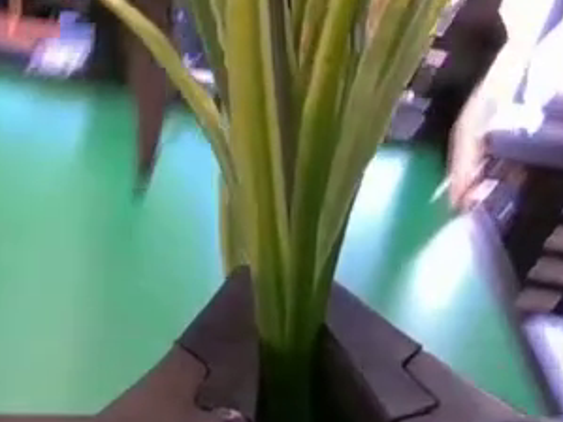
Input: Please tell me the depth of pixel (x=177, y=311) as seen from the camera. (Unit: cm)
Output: Approximately 38.1 cm
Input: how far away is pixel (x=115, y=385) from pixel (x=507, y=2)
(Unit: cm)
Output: Approximately 48.6 cm
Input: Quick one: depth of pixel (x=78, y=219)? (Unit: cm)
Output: Approximately 44.2 cm
